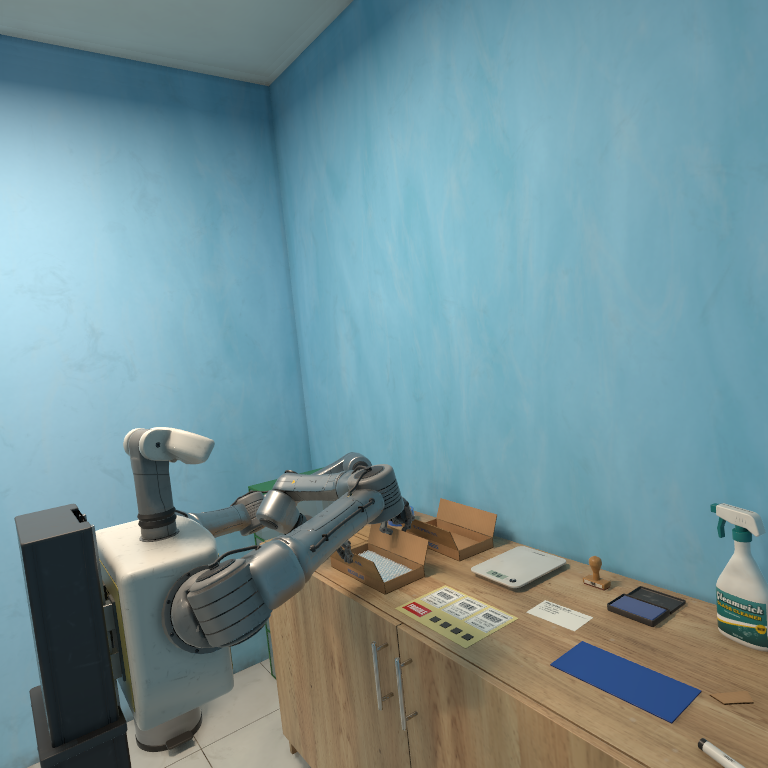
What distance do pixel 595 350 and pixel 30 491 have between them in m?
2.043

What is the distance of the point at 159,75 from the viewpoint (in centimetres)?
233.8

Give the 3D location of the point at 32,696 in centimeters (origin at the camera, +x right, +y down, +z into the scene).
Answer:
(-61.9, 55.0, 97.9)

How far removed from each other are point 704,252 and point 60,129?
2.253 m

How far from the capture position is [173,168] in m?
2.376

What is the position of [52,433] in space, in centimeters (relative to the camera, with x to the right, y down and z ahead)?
(-126.9, 18.9, 212.6)

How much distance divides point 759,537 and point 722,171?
762mm

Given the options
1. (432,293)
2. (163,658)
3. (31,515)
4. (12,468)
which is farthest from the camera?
(12,468)

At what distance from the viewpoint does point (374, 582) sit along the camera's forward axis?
1.497 metres

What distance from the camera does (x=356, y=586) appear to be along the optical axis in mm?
1530

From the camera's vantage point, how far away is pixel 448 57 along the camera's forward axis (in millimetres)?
1690

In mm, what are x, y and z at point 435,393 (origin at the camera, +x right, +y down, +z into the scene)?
(180, 33, 1946)

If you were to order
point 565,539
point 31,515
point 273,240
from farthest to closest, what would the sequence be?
point 273,240 → point 565,539 → point 31,515

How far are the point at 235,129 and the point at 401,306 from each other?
4.107 ft

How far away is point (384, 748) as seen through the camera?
1.427 meters

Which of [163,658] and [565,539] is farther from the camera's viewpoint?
[565,539]

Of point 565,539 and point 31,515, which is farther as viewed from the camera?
point 565,539

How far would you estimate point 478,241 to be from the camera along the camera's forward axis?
1691 mm

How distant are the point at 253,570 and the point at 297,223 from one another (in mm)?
2018

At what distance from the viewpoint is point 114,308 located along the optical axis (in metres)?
2.248

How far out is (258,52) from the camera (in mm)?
2318

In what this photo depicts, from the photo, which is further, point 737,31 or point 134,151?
point 134,151

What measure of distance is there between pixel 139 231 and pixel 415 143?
121.3 centimetres
